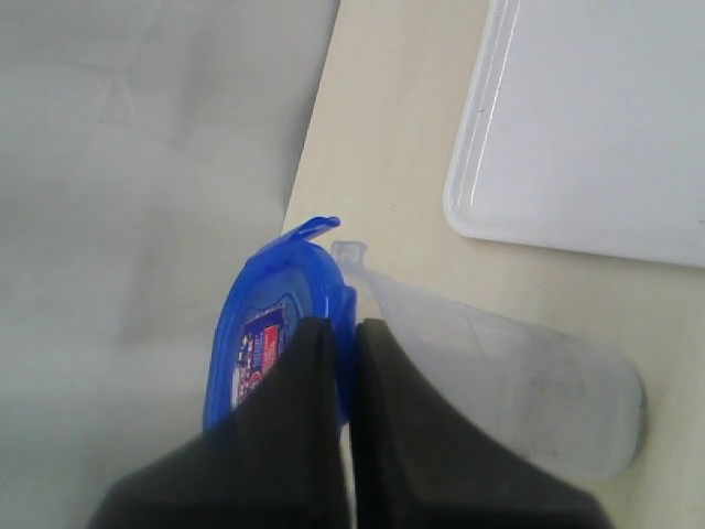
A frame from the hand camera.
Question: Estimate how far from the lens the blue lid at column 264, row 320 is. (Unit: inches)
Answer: About 6.9 in.

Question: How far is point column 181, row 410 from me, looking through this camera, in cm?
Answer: Approximately 51.7 cm.

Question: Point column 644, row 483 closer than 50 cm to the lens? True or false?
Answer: true

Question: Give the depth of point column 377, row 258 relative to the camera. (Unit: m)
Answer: I'd say 0.416 m.

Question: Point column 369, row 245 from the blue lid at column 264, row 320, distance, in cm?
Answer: About 25.5 cm apart.

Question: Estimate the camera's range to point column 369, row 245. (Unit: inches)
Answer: 16.8 in from the camera.

